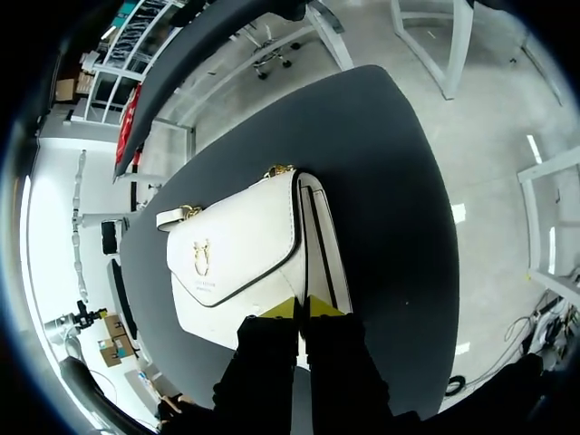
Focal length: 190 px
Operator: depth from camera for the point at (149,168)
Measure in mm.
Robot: 2166 millimetres
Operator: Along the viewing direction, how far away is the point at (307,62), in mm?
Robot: 985 millimetres
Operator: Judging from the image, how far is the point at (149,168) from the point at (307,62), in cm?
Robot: 264.5 centimetres
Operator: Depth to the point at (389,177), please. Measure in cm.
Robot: 13.8 centimetres
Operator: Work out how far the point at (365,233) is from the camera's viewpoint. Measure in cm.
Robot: 14.8 centimetres
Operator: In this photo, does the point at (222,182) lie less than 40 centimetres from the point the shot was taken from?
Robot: yes
